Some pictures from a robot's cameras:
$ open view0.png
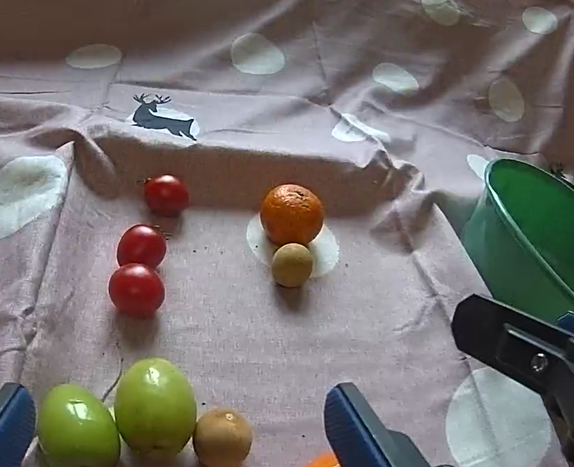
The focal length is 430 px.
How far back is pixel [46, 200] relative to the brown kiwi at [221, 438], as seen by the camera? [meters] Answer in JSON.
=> {"answer_m": 0.063}
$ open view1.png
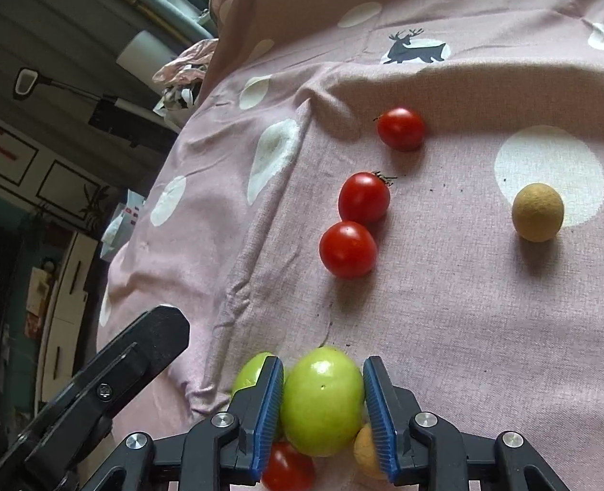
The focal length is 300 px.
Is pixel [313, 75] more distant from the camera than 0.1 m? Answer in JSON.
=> {"answer": true}
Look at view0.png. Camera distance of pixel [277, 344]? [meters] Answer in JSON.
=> {"answer_m": 0.230}
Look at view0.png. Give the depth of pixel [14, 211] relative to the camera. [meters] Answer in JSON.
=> {"answer_m": 0.221}
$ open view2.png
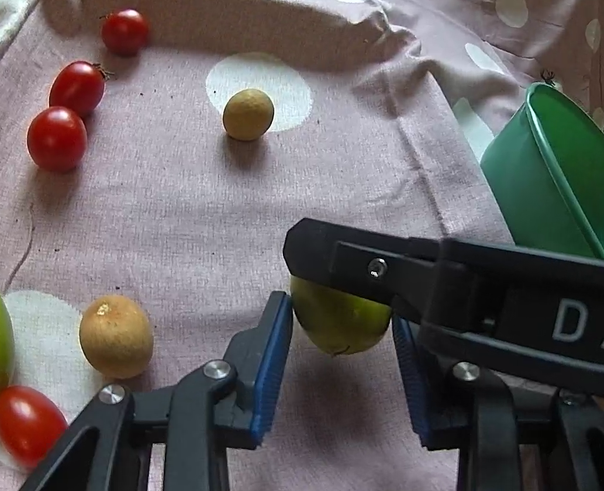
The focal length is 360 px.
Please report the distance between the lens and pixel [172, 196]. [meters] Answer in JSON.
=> {"answer_m": 0.149}
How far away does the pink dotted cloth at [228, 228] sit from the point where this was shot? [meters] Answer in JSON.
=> {"answer_m": 0.153}
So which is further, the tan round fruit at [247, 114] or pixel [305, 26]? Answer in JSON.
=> {"answer": "pixel [305, 26]"}
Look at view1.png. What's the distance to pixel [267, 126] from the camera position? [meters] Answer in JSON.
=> {"answer_m": 0.227}
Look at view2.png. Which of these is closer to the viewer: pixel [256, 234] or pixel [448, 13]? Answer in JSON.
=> {"answer": "pixel [256, 234]"}
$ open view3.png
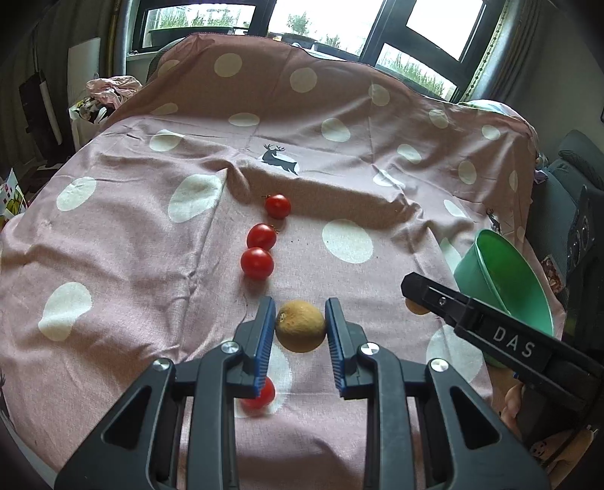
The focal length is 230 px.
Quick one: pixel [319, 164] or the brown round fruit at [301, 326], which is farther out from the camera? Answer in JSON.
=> {"answer": "pixel [319, 164]"}
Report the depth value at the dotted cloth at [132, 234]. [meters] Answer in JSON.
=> {"answer_m": 0.189}
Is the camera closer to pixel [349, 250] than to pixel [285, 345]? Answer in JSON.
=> {"answer": false}
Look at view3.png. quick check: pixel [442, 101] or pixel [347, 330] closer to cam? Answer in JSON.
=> {"answer": "pixel [347, 330]"}
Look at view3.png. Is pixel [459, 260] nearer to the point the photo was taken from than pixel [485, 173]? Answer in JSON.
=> {"answer": true}
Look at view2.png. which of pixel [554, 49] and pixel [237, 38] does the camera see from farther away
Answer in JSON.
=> {"answer": "pixel [554, 49]"}
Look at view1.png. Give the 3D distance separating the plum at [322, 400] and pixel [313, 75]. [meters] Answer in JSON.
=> {"answer_m": 0.262}
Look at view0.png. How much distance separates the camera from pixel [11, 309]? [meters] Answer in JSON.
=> {"answer_m": 0.162}
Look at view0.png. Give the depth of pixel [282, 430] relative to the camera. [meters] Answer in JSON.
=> {"answer_m": 0.192}
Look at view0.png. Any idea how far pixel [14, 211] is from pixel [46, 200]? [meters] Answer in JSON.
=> {"answer_m": 0.025}
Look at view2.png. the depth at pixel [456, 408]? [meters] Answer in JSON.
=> {"answer_m": 0.070}
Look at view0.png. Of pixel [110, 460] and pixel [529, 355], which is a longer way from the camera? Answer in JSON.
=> {"answer": "pixel [110, 460]"}
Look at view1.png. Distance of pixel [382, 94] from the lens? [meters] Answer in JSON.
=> {"answer_m": 0.174}
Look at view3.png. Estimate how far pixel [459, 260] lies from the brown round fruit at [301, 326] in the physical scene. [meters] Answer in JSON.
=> {"answer_m": 0.329}
